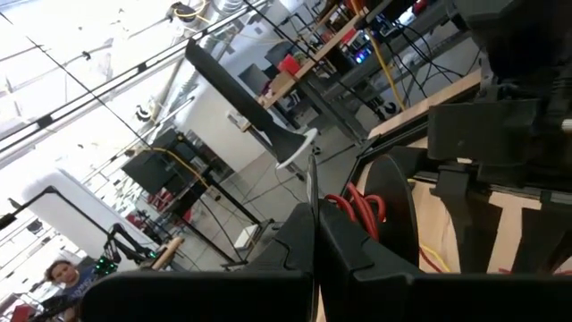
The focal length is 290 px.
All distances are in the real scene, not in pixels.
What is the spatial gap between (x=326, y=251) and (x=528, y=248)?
0.16 metres

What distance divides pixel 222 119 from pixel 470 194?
5.68 meters

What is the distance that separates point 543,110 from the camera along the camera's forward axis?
0.13 meters

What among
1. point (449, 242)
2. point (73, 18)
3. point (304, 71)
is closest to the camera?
point (449, 242)

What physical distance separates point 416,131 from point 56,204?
310.4 centimetres

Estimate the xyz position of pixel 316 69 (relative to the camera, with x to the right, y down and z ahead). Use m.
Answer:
(0.253, -0.840, 2.571)

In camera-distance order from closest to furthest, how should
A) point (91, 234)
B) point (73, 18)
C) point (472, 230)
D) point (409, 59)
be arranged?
point (472, 230)
point (409, 59)
point (91, 234)
point (73, 18)

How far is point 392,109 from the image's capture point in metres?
2.79

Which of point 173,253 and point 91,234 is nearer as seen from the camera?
point 173,253

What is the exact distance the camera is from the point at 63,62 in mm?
3360

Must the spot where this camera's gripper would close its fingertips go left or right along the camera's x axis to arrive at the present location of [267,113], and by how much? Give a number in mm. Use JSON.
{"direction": "left", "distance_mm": 148}

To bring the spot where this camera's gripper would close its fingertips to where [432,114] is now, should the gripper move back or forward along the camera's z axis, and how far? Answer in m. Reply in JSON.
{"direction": "forward", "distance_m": 0.055}

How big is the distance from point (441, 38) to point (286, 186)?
237.6cm

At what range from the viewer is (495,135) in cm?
14.1

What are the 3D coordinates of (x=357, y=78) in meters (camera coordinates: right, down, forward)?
(0.566, -0.696, 2.351)

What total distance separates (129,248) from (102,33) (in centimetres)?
270.0

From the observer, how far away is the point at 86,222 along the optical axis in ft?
8.72

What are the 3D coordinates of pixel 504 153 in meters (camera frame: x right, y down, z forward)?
(0.105, -0.005, 0.139)

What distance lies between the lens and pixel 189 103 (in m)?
5.54

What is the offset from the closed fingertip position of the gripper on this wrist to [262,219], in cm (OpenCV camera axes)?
(-30.3, 60.8, 315.8)

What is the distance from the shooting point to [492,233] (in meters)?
0.20

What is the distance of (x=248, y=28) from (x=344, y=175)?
372.7 centimetres

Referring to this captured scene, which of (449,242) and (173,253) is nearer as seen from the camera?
(449,242)

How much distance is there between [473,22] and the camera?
0.498 feet

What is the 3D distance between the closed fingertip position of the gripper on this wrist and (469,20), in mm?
135

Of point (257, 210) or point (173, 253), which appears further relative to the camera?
point (257, 210)

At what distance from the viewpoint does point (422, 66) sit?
6.726 feet
